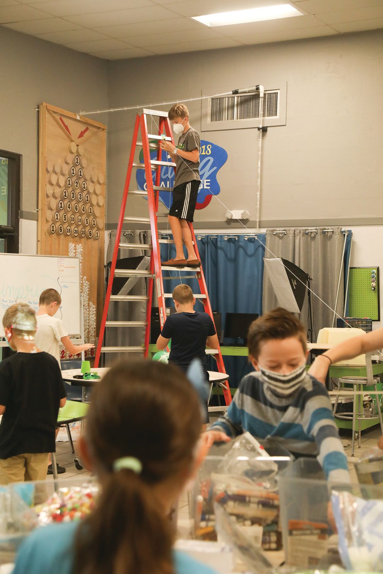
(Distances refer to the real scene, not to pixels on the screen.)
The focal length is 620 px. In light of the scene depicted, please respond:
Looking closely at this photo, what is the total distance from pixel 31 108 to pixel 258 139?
2.75m

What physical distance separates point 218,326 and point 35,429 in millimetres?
4139

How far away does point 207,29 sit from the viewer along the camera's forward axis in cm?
718

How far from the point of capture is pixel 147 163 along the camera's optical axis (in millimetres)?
6512

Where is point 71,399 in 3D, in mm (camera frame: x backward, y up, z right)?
(-5727, -1042, -1117)

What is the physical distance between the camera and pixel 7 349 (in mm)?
6434

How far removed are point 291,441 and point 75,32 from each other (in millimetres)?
6784

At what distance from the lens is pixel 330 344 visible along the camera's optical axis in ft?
19.8

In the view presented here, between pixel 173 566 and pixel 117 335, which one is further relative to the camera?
pixel 117 335

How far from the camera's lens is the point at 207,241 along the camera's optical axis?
7.79 m

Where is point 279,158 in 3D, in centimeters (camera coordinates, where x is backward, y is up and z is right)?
(-755, 157, 108)

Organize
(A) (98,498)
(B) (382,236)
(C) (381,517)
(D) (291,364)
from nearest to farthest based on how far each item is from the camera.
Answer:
1. (A) (98,498)
2. (C) (381,517)
3. (D) (291,364)
4. (B) (382,236)

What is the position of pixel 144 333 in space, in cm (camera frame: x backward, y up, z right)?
(-776, -58, -60)

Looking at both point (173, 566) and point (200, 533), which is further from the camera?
point (200, 533)

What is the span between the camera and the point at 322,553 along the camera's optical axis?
3.98ft

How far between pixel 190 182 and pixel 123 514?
576 cm

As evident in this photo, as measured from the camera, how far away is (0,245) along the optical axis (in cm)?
688

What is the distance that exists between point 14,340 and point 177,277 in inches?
139

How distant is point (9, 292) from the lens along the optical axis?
628cm

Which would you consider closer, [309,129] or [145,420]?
[145,420]

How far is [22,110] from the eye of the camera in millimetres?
7105

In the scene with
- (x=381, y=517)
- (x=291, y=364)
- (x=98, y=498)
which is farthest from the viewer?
(x=291, y=364)

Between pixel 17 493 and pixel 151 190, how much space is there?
213 inches
